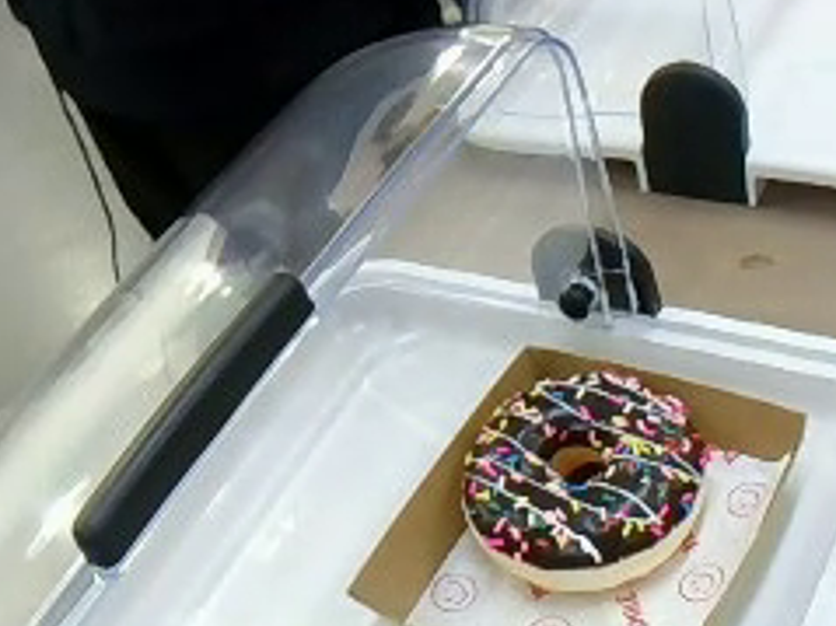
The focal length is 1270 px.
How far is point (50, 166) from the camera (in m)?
2.47
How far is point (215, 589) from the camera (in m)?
0.52
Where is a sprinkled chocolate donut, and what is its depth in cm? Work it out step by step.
Position in the image: (582, 491)
Endpoints: (466, 480), (701, 480)
Span in the image = 701 - 466 = 235 px
Physical span ≈ 8.9 cm
Distance from the camera = focal length × physical span / span in the image = 1270 × 8.9 / 235 = 48.1 cm
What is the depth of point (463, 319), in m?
0.58
